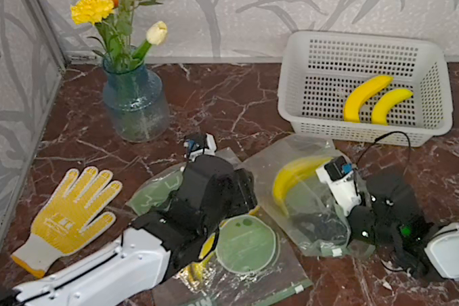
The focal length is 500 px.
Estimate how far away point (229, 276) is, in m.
0.877
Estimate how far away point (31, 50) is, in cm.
114.8
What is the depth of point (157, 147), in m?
1.080
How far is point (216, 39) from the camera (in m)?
1.234
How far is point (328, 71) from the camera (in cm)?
118.9
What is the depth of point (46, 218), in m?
0.958
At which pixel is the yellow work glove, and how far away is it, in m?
(75, 215), 0.958 m
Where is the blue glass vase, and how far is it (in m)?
(135, 102), 1.000 m
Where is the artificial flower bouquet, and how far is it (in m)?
(111, 11), 0.880 m
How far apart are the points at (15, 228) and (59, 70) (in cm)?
44.4
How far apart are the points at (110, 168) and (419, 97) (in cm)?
69.6
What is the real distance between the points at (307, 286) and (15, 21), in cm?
82.4
